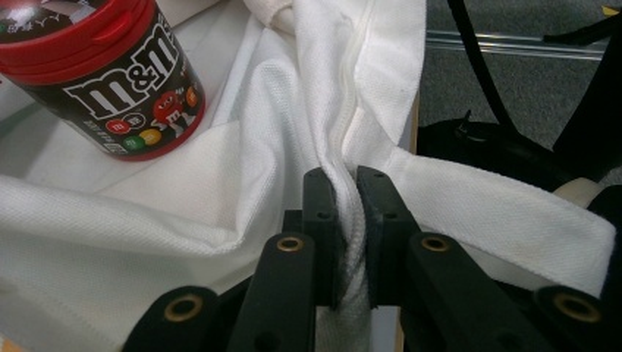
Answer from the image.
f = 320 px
> how far away is the white strap at <498, 213> from the jar at <110, 72>
[metres] Just the number.
0.151
> is the spot at pixel <346, 192> behind the jar at <110, 72> depth-wise
No
> what depth is the spot at pixel <263, 74> at
[metres] Just the number.
0.124
> How far away does the spot at pixel <439, 65> sit from the point where this was shot? [metres] Just the number.
1.096
> Measure the straight-line distance from the spot at pixel <134, 220> to the spot at pixel <263, 74>. [metres] Just the number.
0.070
> What is the direct line distance between the spot at pixel <439, 65> and the spot at pixel <373, 176>? [metres] Just the number.
1.154
> quick check: the spot at pixel <118, 35> or the spot at pixel <134, 220> closer to cam?
spot at pixel <134, 220>
